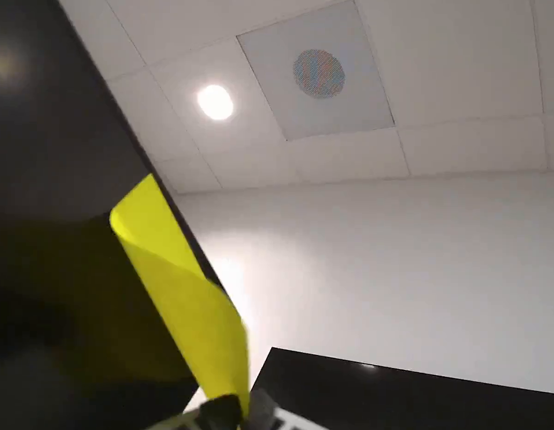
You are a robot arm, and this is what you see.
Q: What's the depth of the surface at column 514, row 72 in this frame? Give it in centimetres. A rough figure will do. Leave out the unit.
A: 173
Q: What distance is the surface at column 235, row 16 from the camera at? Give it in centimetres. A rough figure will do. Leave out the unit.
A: 211
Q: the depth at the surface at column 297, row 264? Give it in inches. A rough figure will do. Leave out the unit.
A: 83
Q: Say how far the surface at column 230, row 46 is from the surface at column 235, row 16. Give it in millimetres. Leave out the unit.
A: 155
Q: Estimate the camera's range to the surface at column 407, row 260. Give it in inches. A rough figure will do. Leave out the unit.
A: 73
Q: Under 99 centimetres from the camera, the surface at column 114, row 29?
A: No
